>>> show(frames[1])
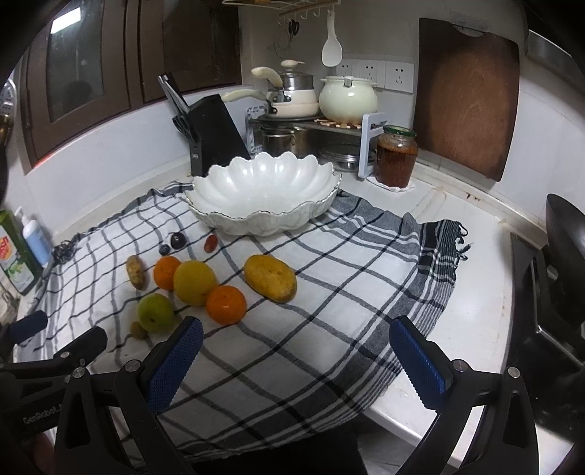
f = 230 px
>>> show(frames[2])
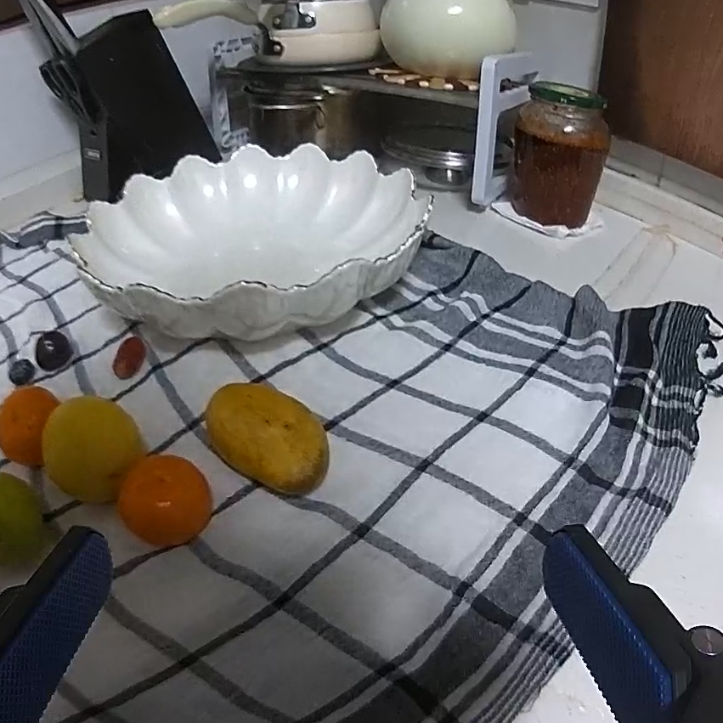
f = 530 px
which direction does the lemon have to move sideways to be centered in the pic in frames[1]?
right
